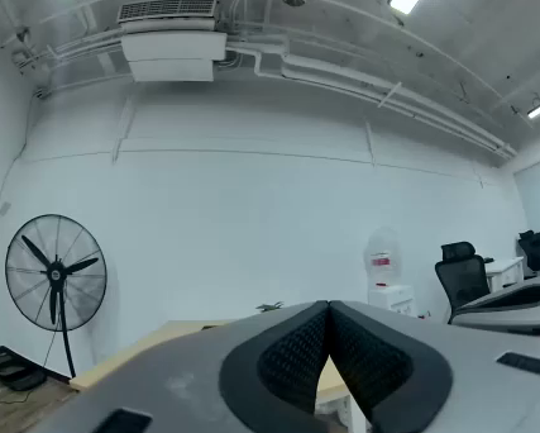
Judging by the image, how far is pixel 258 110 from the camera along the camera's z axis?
184.3 centimetres

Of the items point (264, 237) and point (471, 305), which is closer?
point (471, 305)

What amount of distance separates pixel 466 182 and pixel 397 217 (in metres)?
1.784

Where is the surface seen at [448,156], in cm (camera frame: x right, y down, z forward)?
(267.4, -94.2, 201.9)

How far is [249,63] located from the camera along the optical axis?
73.93 inches

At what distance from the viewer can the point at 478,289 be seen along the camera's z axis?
3.014 feet

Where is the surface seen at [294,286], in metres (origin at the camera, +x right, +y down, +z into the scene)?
(0.171, 0.550, 1.451)

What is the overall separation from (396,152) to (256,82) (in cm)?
186.7

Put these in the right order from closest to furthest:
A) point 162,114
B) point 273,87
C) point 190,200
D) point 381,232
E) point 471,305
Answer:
1. point 471,305
2. point 381,232
3. point 190,200
4. point 162,114
5. point 273,87

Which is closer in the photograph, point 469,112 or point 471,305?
point 471,305

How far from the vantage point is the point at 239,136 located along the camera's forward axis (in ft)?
5.717

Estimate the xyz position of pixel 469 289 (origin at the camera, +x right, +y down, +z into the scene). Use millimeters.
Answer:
(1564, 643, 960)

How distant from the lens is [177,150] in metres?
1.656

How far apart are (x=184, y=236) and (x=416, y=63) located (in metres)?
3.505

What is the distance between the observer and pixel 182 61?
1.434 m

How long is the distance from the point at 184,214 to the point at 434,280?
8.243ft

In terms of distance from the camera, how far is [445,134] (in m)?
2.141

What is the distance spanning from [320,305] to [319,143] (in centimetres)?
192.9

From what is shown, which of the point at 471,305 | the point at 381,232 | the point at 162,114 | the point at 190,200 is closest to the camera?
the point at 471,305

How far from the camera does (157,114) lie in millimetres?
1737

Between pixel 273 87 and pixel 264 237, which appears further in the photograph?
pixel 273 87

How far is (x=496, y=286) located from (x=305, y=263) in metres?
2.790

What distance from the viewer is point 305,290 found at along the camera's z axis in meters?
1.447
